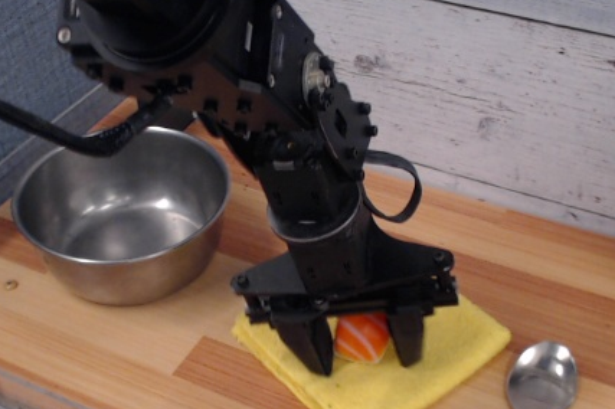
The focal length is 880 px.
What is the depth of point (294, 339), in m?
0.42
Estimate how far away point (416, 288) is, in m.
0.40
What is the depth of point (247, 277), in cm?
40.8
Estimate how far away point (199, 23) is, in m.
0.23
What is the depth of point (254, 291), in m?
0.40
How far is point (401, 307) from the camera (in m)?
0.39
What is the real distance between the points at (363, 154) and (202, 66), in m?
0.11
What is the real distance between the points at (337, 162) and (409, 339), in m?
0.12
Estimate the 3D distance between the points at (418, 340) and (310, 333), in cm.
5.1
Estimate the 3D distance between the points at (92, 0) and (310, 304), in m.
0.20
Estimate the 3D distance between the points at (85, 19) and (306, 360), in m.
0.23
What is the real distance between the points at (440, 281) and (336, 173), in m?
0.08
